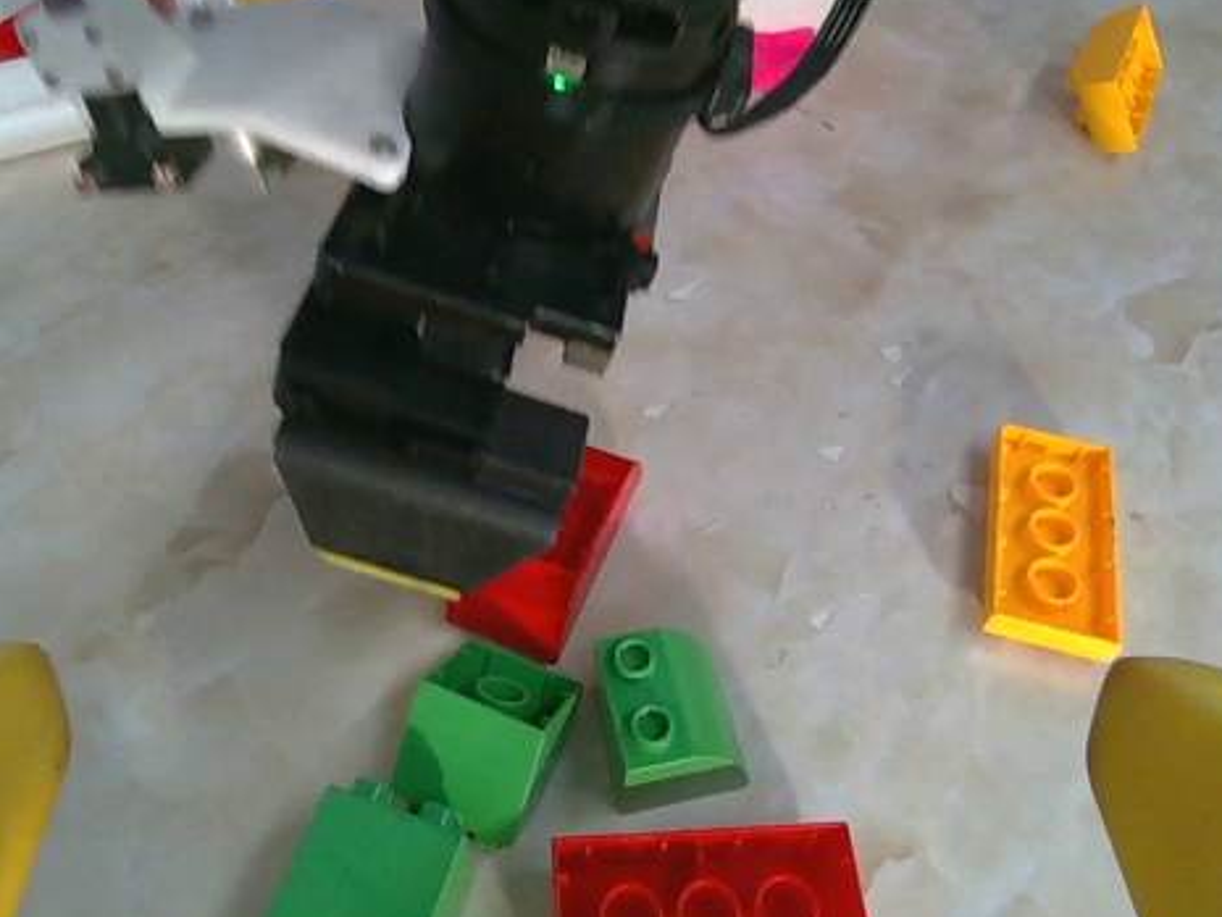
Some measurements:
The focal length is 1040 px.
Edge to edge, how wide is the small orange plastic brick at (1049, 581)? Use a full sentence. -> For the small orange plastic brick at (1049, 581), the width is 1.3 inches.
what's the real distance the green brick at (676, 752) to the red lego at (776, 886)
Use a full sentence. -> The green brick at (676, 752) and the red lego at (776, 886) sit about 1.3 inches from each other.
